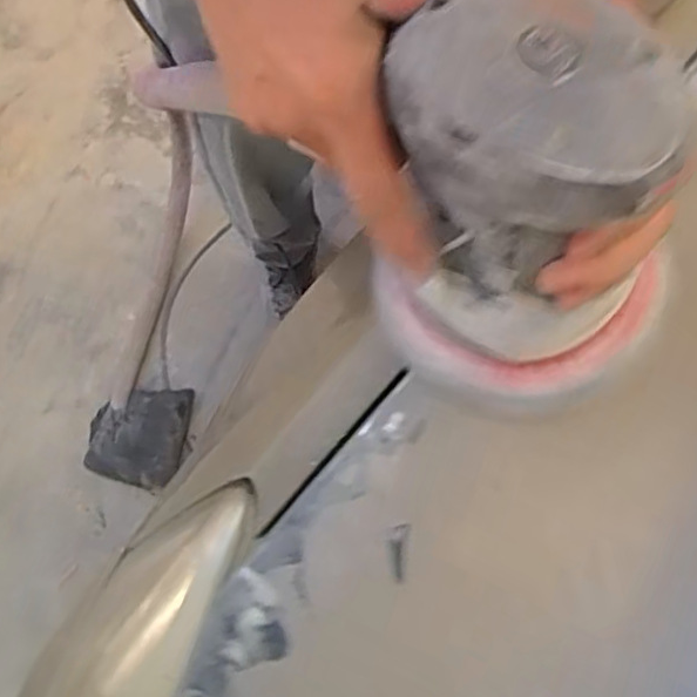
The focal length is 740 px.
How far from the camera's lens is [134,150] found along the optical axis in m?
1.327

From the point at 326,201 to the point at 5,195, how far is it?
1.970 feet

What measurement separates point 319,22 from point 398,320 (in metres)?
0.168

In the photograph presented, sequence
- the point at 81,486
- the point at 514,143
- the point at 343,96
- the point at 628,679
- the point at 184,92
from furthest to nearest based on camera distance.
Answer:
the point at 81,486 → the point at 184,92 → the point at 628,679 → the point at 343,96 → the point at 514,143

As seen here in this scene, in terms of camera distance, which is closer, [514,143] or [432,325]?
[514,143]

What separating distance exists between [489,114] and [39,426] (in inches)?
46.88

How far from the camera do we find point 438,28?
228 millimetres

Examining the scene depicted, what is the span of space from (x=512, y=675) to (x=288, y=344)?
0.337m

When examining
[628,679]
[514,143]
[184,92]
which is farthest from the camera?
[184,92]

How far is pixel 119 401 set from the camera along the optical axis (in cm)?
123.5

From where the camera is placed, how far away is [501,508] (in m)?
0.359

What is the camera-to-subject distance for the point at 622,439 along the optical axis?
356 mm

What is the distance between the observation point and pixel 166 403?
1224 mm

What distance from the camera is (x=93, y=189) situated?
4.338 ft

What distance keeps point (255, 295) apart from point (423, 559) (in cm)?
97.6

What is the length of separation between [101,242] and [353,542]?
108.1 centimetres

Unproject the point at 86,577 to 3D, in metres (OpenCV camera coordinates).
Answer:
(-0.427, 0.370, 1.215)

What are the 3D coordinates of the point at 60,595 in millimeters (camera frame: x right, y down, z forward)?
(-466, 396, 1206)

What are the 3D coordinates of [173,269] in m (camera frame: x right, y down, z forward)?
(-0.309, -0.140, 1.277)

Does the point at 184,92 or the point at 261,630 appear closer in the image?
the point at 261,630

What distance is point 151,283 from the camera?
1.266 metres

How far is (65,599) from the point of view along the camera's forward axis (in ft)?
3.957

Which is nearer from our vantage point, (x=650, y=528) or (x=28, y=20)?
(x=650, y=528)
